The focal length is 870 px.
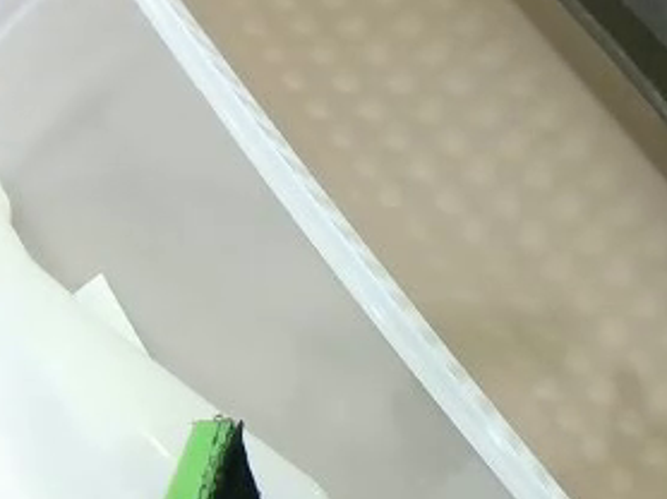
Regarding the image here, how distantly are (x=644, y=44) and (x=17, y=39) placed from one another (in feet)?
0.70

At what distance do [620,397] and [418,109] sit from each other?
0.10m

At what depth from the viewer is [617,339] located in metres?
0.24

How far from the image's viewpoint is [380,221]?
0.26 m

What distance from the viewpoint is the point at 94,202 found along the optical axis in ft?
0.93

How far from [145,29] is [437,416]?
15.7cm

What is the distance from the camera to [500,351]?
24.5 cm

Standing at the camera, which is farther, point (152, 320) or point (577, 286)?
point (152, 320)

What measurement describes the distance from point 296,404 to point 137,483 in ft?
0.21

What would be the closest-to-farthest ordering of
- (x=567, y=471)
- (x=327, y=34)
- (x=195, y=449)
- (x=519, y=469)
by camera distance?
1. (x=195, y=449)
2. (x=519, y=469)
3. (x=567, y=471)
4. (x=327, y=34)

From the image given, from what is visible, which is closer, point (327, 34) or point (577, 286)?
point (577, 286)

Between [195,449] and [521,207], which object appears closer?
[195,449]

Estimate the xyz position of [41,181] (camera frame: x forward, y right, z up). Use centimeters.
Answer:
(29.1, -10.2, 2.2)

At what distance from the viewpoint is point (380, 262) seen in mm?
257

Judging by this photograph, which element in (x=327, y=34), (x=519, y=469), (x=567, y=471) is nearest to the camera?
(x=519, y=469)

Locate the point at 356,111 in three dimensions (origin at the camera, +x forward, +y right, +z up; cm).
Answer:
(26.1, 0.7, 4.2)

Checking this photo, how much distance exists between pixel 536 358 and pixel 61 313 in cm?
13.5

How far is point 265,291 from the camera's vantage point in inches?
10.48

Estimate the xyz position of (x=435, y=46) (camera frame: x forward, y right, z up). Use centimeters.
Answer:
(25.5, 3.0, 6.1)

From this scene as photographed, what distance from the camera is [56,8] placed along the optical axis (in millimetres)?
292

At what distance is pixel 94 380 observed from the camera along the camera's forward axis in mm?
224

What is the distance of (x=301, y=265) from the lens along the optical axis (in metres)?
0.26
